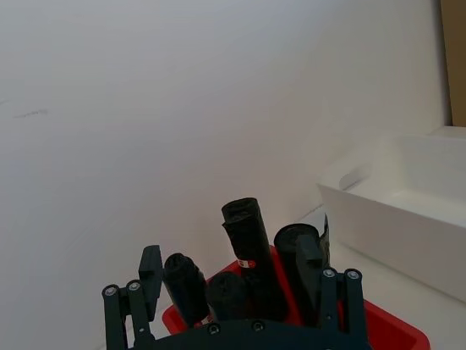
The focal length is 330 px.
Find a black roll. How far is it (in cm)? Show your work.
Position in the image: (184, 282)
Edges: (170, 295), (204, 280)
Span in the image = sqrt((204 - 170)**2 + (295 - 280)**2) = 37 px
True span ~ 3.8 cm
Distance from the camera = focal length * true span / span in the image = 330 * 3.8 / 37 = 33.9 cm
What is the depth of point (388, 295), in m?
0.422
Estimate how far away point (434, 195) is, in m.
0.557
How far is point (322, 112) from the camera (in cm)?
63.1
